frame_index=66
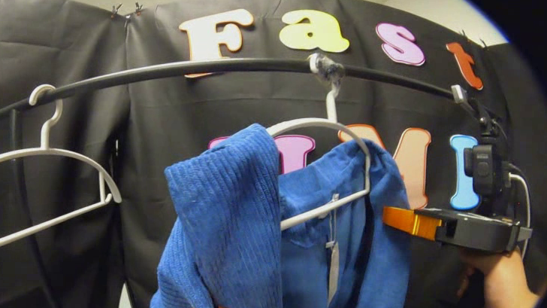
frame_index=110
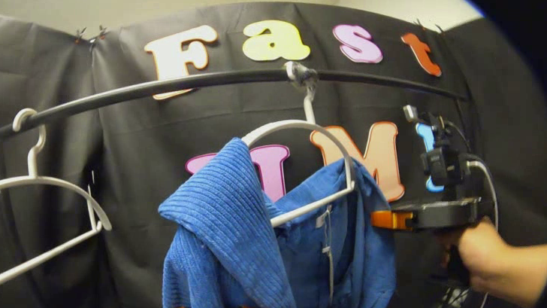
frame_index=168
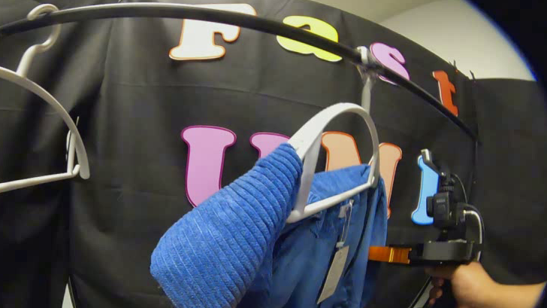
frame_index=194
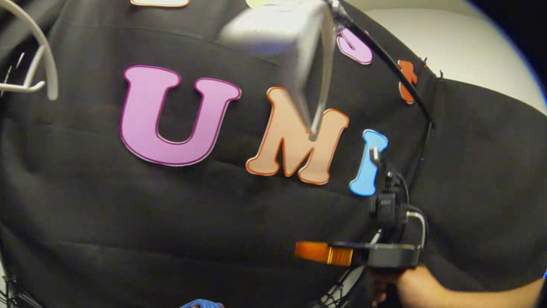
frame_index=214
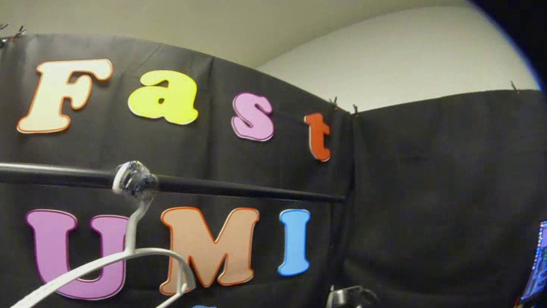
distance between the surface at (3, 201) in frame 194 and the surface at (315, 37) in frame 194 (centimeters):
111.9
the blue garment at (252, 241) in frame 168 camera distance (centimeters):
10.0
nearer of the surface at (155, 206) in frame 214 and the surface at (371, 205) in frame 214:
surface at (155, 206) in frame 214
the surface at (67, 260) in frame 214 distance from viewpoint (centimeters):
36.0
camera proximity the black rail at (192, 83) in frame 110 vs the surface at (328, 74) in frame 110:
black rail at (192, 83) in frame 110
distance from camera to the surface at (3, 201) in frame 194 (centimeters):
31.2
